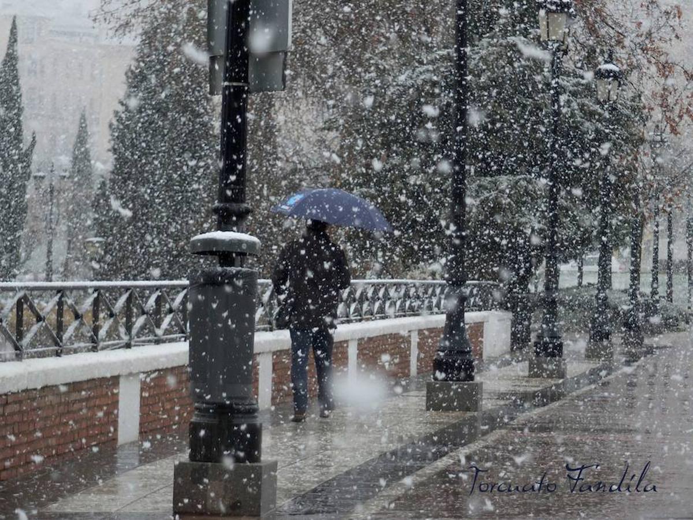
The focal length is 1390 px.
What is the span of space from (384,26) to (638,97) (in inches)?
250

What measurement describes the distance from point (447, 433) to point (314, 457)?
2.22 m

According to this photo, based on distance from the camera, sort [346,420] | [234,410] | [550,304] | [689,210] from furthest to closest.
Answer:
[689,210], [550,304], [346,420], [234,410]

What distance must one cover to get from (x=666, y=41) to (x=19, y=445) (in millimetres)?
26380

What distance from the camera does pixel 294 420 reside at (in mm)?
13094

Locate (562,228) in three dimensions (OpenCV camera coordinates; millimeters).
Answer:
(4901, -715, 31531)

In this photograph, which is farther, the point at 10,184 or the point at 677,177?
the point at 10,184

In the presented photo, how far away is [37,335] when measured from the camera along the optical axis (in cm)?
1029

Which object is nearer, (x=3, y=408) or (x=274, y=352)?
(x=3, y=408)

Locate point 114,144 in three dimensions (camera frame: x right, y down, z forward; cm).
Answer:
(-970, -481, 5794)

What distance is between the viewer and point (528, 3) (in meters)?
32.0

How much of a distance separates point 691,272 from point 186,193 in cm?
3250

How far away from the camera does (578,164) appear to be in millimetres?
32094

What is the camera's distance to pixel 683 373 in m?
22.3

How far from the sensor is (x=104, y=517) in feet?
24.9

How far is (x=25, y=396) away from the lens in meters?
9.44

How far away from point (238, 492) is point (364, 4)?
25.4 m

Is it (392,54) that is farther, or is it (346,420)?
(392,54)

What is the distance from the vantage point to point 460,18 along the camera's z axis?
604 inches

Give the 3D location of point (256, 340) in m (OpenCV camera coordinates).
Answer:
(-0.93, 0.83, 14.41)

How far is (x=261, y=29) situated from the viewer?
8031 millimetres

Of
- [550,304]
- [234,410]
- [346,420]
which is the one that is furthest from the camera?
[550,304]

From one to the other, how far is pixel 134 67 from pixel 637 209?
2878 cm
